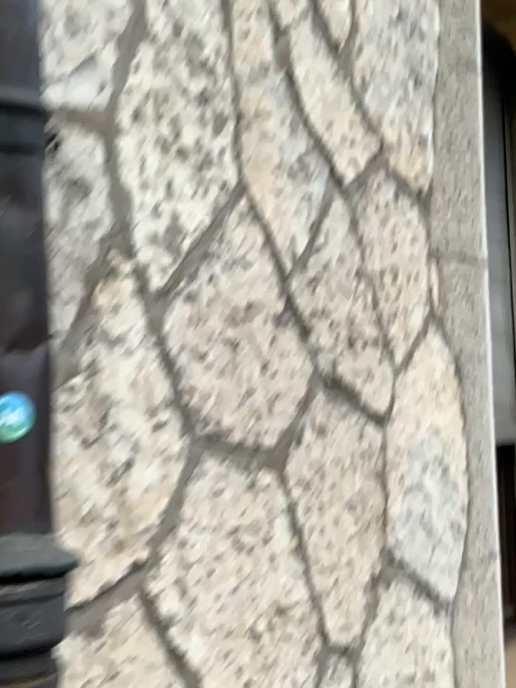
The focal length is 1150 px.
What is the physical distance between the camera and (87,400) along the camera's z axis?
139 centimetres

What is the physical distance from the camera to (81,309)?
4.53 feet

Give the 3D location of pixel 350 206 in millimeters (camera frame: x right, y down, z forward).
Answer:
(165, -246, 2071)

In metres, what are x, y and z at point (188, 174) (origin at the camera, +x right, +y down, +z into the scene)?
(-0.10, -0.24, 1.60)

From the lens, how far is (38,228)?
113 centimetres

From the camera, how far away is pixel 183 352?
61.9 inches

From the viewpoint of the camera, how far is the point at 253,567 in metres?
1.72

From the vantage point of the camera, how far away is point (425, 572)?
2310mm

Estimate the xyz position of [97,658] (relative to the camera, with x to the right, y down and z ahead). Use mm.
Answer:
(-193, 378, 1382)

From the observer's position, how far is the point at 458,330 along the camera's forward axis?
2.55 metres

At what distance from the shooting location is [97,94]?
1430 mm

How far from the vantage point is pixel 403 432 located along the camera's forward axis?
7.42 feet
